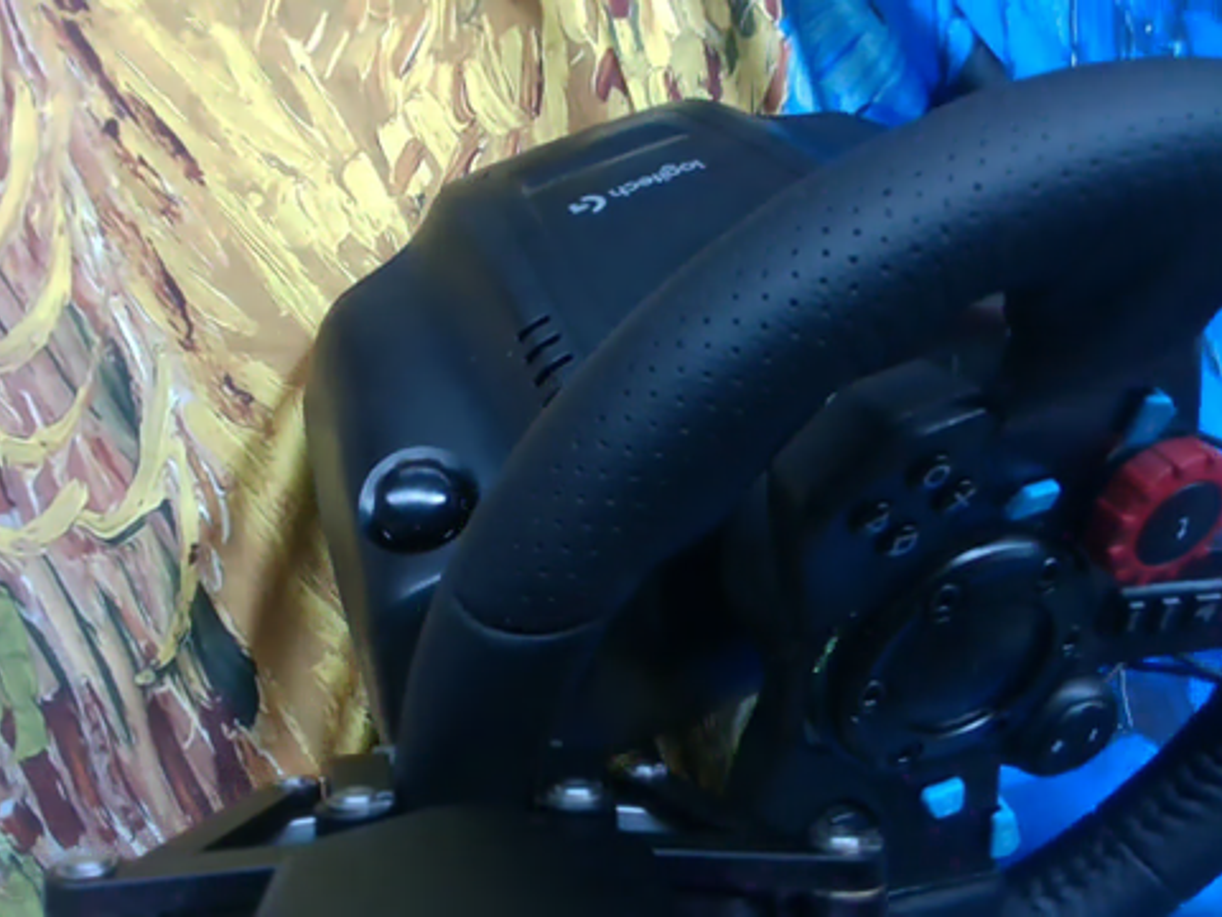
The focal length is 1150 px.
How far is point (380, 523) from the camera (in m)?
0.314
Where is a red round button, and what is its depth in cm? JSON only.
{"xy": [1169, 497], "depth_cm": 27.2}
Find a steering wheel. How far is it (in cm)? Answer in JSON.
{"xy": [1083, 194], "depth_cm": 19.2}
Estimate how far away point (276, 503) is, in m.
0.431
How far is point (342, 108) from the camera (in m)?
0.474
